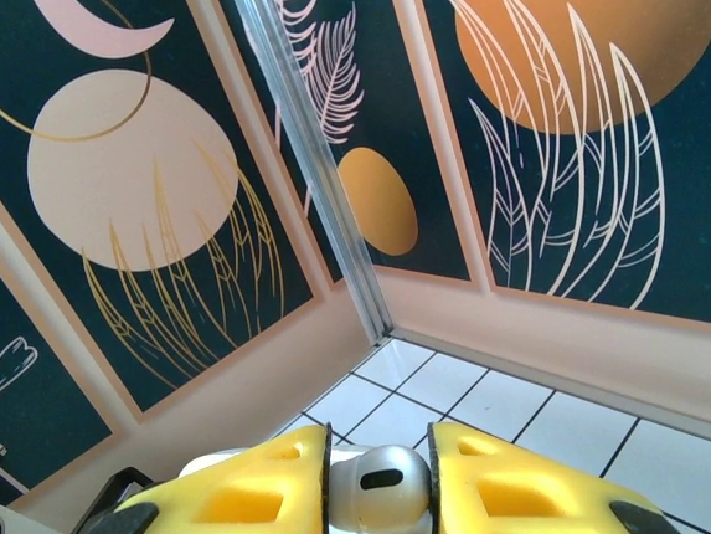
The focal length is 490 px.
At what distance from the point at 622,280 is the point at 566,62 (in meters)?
0.226

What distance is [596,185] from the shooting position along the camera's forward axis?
0.469 meters

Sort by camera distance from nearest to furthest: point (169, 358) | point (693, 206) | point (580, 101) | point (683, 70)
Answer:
1. point (683, 70)
2. point (693, 206)
3. point (580, 101)
4. point (169, 358)

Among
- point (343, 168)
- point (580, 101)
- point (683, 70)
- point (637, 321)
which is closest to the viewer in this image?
point (683, 70)

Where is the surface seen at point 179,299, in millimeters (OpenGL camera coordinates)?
(-246, -46, -691)

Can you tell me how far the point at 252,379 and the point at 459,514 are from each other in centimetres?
74.2

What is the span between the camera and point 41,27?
56.1 cm

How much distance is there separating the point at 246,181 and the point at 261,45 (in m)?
0.195

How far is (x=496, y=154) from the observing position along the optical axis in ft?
1.768

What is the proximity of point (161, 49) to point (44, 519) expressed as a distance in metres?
0.612

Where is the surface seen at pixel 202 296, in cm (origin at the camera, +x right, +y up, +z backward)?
(-21.9, -4.2, -71.0)

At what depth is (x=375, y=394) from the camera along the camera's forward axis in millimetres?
713

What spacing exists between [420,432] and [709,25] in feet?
1.635

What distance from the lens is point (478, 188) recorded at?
0.584 metres

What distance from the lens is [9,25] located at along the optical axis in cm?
54.4

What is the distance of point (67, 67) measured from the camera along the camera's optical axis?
0.581 metres

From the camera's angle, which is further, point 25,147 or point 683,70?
point 25,147

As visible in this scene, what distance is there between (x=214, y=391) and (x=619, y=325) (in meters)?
0.553

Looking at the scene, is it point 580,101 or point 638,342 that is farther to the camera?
point 638,342

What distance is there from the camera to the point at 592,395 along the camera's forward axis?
56.9cm

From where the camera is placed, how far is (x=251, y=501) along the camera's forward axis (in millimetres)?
71

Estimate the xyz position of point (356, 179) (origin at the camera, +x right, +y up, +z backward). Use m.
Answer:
(0.002, 0.135, -0.758)
